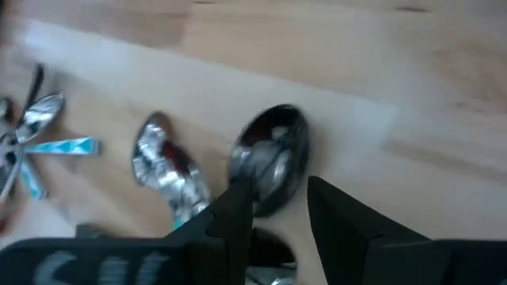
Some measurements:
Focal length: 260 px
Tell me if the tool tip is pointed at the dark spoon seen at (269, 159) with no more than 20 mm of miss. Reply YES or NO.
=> YES
